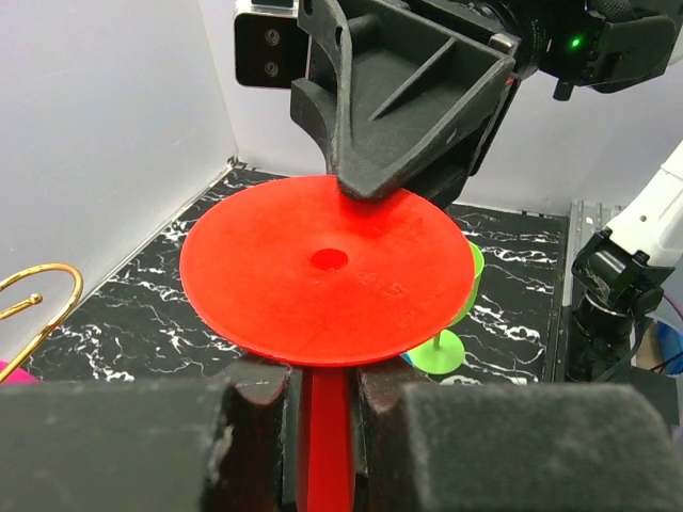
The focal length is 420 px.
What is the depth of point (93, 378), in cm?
57.8
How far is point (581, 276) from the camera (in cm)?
49.4
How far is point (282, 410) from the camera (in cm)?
6.6
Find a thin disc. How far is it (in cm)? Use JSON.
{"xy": [312, 276], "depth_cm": 10.4}
